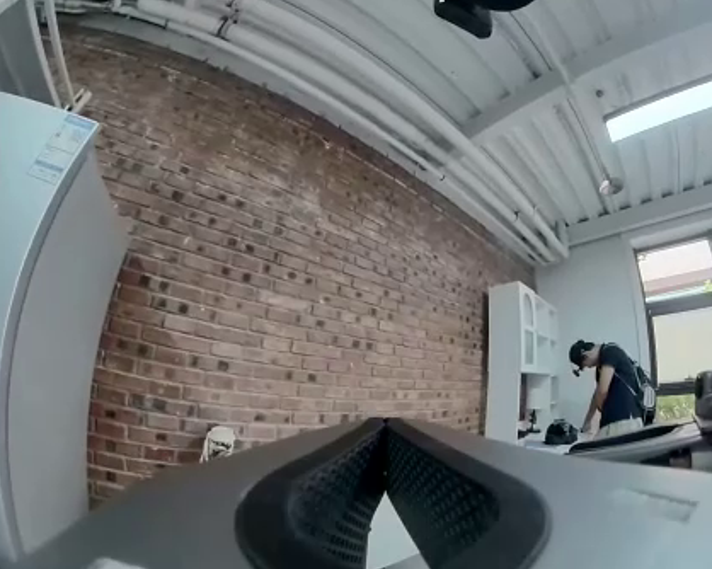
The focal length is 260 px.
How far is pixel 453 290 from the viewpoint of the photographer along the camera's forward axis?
1.65 m

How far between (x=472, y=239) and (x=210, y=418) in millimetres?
2008

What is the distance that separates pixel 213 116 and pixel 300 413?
133.7 cm

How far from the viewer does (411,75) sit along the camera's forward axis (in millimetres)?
1287

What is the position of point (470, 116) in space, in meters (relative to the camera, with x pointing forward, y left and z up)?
(1.481, -0.753, 1.151)

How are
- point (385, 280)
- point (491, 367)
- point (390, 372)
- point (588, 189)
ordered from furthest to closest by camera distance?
1. point (588, 189)
2. point (491, 367)
3. point (385, 280)
4. point (390, 372)

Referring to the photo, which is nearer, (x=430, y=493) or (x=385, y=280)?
(x=430, y=493)

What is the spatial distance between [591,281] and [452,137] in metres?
2.18

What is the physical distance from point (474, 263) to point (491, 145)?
2.960 feet

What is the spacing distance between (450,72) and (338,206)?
1.08 metres

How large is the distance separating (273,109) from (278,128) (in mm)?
124

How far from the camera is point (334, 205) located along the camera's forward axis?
1.25m

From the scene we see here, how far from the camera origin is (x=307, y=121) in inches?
49.85

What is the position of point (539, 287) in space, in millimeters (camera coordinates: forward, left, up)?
(2536, -2085, -12)

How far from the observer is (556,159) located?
1590 millimetres

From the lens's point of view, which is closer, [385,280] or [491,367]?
[385,280]

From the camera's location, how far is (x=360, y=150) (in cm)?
142.9

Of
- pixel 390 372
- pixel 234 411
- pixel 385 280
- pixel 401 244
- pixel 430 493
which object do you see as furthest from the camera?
pixel 401 244

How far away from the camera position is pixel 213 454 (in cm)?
67.5

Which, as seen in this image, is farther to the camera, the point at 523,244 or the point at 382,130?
the point at 523,244

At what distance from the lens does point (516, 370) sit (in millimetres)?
1433

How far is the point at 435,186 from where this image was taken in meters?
1.75

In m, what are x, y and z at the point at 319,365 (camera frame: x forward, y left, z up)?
(1.049, 0.156, -0.338)
